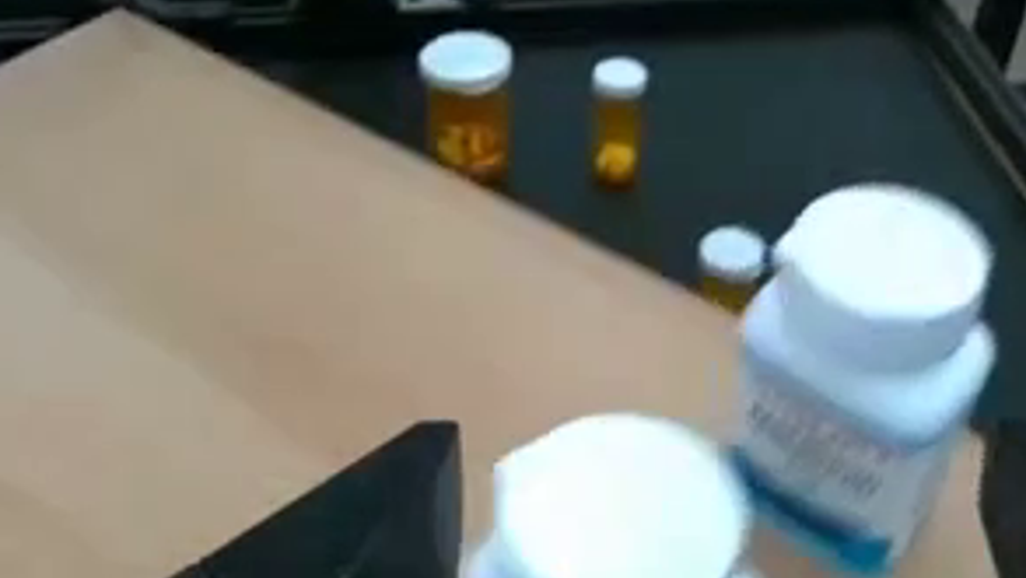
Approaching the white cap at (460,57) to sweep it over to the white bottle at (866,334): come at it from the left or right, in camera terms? left
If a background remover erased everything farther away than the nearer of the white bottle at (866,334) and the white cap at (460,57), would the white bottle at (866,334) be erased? no
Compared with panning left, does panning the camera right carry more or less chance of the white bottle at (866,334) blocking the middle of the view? more
